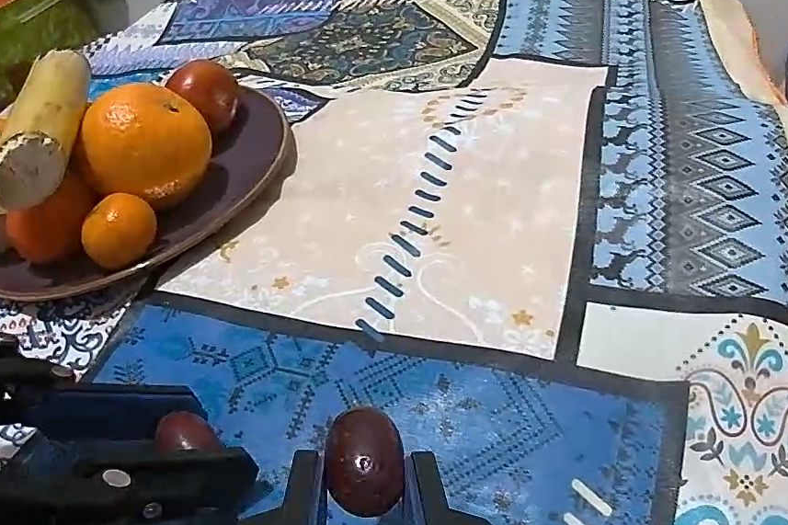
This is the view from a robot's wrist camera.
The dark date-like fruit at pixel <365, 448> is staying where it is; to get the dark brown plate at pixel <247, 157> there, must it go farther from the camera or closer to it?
closer
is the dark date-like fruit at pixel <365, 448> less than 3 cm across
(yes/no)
Yes.
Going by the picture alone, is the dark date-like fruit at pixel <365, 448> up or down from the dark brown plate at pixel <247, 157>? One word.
down
